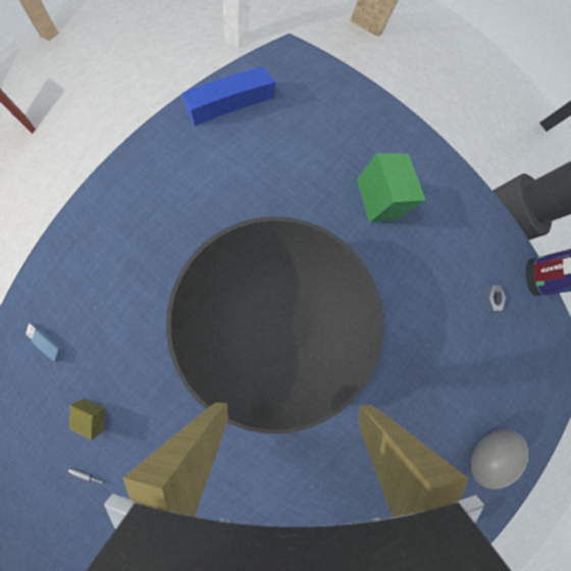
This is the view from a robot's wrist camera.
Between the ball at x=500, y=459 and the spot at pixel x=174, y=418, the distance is 11.7 inches.
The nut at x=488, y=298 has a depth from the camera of 8.7 inches.
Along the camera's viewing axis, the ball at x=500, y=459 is 6.5 inches out.
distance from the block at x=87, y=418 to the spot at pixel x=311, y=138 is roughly 12.2 inches
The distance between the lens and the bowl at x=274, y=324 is 8.0 inches.
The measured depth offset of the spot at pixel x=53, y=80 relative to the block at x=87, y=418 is 35.6 inches.
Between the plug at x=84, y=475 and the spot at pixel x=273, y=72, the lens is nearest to the plug at x=84, y=475.
